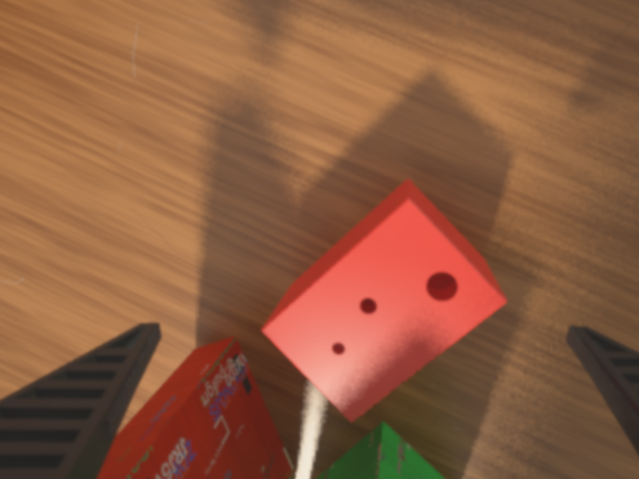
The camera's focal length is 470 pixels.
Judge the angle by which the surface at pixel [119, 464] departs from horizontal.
90 degrees.
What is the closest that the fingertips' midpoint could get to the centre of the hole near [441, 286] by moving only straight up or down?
2.0 cm.
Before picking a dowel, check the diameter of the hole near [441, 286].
0.9 cm.
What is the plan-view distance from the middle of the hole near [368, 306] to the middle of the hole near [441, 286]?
2.2 cm.
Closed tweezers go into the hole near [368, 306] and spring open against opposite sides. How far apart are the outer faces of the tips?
0.5 cm.
